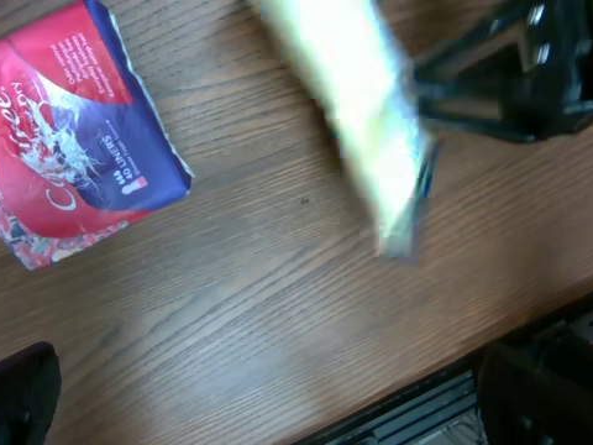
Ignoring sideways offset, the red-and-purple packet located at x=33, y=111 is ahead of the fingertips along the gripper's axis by 16.3 centimeters.
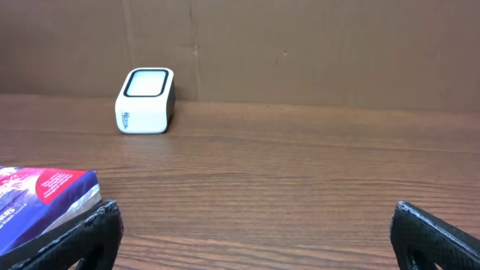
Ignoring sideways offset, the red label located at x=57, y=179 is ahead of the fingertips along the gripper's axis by 17.1 centimeters.
